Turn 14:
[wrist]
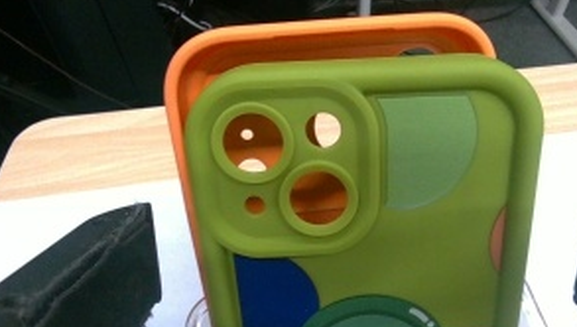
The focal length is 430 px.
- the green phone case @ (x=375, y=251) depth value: 8.9 cm
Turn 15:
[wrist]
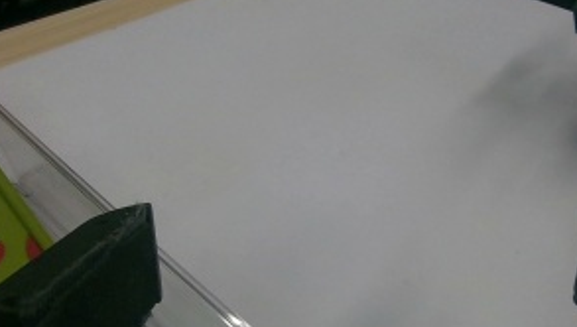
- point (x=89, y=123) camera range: 30.3 cm
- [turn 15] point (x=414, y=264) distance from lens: 22.7 cm
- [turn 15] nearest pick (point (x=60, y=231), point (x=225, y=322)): point (x=225, y=322)
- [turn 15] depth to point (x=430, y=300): 21.1 cm
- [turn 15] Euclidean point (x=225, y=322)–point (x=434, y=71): 28.2 cm
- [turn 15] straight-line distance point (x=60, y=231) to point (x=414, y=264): 19.0 cm
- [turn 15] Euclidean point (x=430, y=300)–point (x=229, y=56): 25.8 cm
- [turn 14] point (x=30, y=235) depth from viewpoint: 24.3 cm
